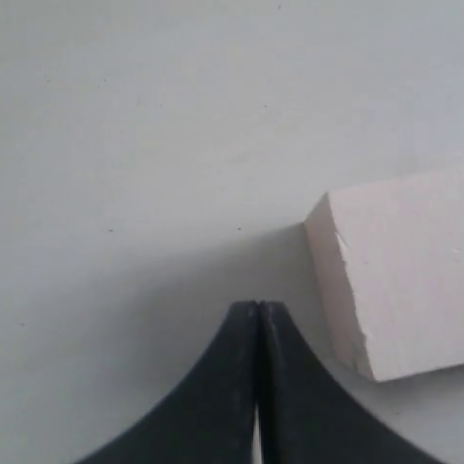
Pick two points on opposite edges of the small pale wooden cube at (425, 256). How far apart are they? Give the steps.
Real size ≈ 8.0 cm
Endpoints: (407, 177), (450, 365)
Size in the image = √((450 - 407)² + (365 - 177)²) = 193 px
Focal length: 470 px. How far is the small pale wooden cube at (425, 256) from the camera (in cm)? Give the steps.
Distance = focal length × real size / size in the image = 470 × 8.0 / 193 = 19.5 cm
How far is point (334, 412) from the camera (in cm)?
7.1
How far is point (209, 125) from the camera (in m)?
0.296
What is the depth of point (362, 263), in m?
0.202
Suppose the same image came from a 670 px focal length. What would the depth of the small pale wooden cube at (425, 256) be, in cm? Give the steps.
Distance = focal length × real size / size in the image = 670 × 8.0 / 193 = 27.8 cm
